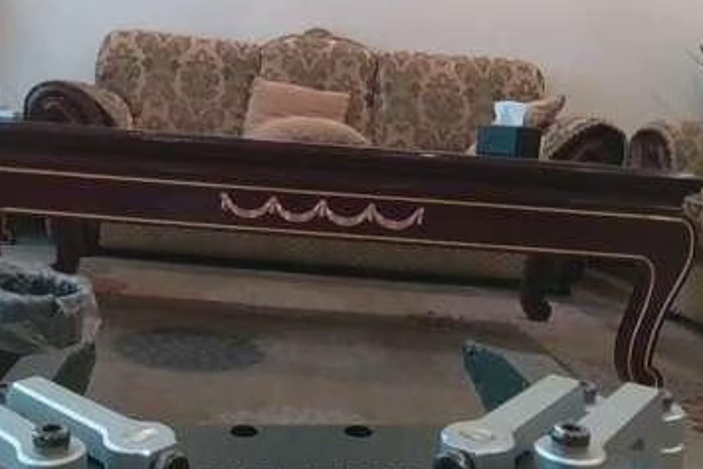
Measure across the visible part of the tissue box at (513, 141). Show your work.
Actual size ≈ 16.6 cm
Opposite edges: (477, 139), (539, 143)
Size in pixels = √((539 - 477)² + (143 - 139)²) = 62 px
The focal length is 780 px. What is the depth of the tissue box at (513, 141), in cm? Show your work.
Depth = focal length · actual size / size in pixels = 780 · 16.6 / 62 = 208.8 cm
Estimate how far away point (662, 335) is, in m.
2.35
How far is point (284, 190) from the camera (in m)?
1.75
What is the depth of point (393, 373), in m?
1.80
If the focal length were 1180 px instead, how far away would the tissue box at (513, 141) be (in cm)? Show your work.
Depth = focal length · actual size / size in pixels = 1180 · 16.6 / 62 = 315.9 cm
